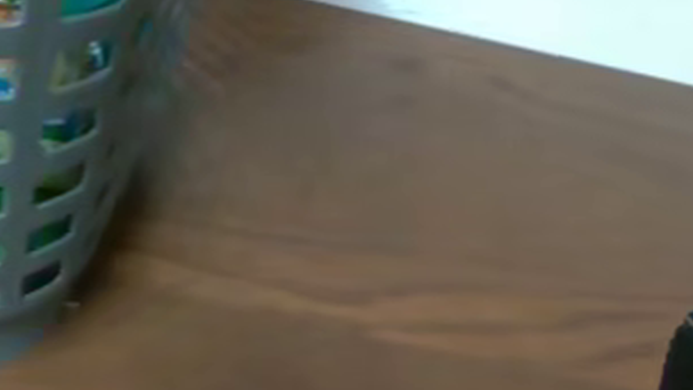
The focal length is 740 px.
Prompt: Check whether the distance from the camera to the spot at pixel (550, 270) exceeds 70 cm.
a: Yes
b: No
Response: b

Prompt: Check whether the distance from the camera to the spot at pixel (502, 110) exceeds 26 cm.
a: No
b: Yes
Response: b

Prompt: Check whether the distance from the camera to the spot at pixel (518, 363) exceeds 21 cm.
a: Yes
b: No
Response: a

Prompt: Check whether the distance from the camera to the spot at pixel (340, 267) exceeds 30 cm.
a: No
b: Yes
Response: b

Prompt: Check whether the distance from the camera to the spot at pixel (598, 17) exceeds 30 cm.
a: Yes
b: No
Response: a

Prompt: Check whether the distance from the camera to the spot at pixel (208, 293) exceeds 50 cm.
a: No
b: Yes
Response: a

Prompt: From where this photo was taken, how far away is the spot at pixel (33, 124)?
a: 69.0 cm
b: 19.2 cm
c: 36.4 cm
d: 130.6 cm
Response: b

